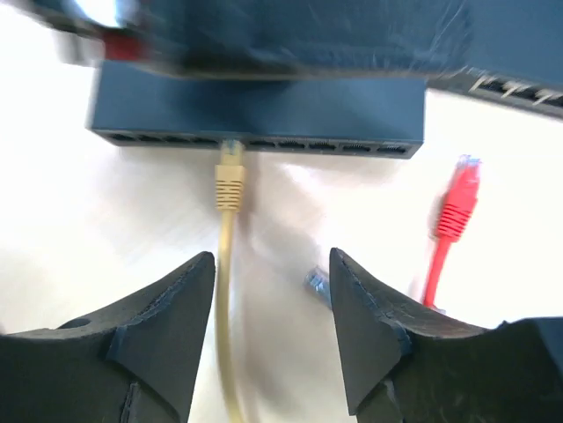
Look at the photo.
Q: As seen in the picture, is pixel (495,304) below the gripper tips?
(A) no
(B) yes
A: (B)
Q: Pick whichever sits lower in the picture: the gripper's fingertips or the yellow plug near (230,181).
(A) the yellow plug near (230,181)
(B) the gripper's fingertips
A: (B)
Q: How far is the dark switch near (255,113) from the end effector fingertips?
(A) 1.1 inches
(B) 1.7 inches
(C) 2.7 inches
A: (C)
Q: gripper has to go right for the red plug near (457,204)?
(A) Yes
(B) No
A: (A)
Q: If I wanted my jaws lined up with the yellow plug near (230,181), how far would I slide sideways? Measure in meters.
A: 0.020 meters to the left
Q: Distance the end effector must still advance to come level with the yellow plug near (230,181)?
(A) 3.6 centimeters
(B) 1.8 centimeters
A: (A)
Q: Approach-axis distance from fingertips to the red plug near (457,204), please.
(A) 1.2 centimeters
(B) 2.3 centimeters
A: (B)
